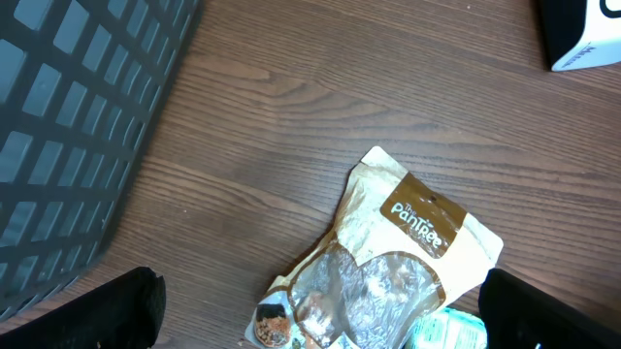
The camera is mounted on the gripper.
**Starting at the snack pouch at 406,252 and applying the offset to the white barcode scanner at 580,20 twice, on which side of the white barcode scanner at 580,20 do you land, left or right?
[A] left [B] right**
B

**If the white barcode scanner at 580,20 were moved to the other side of the snack pouch at 406,252, which way would it travel in the picture, right or left?
[A] left [B] right**
A

